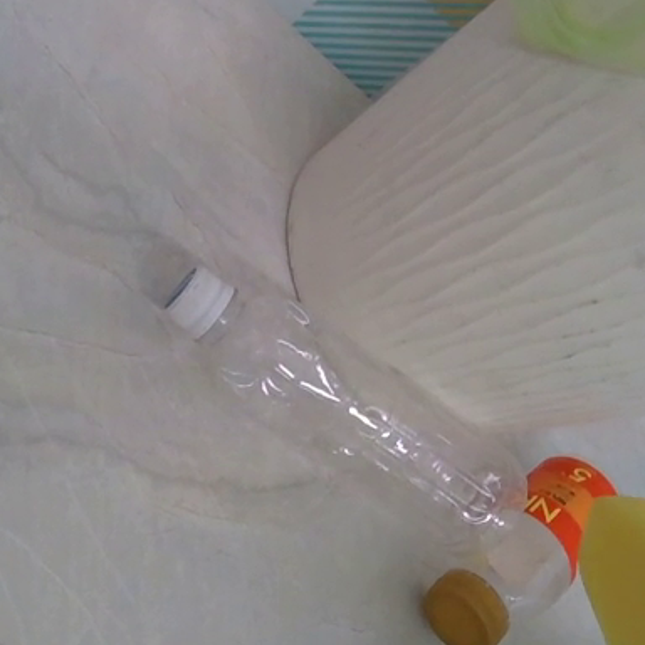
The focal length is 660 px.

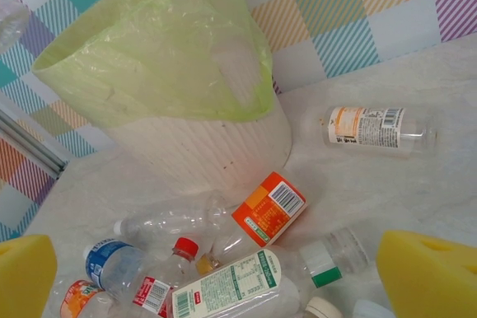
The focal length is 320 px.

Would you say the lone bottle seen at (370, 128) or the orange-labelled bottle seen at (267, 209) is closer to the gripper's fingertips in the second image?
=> The orange-labelled bottle
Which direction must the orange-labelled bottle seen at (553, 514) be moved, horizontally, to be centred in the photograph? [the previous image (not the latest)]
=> Left
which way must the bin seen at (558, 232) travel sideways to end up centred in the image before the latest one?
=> Left
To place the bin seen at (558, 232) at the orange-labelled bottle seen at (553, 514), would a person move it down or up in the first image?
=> Down
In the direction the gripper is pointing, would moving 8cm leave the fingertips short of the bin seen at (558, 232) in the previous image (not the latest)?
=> Yes
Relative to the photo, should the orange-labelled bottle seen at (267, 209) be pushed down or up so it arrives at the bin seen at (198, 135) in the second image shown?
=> Up
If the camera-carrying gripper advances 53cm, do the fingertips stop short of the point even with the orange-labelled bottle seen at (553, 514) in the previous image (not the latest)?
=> No
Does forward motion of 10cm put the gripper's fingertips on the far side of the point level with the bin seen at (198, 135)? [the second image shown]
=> No
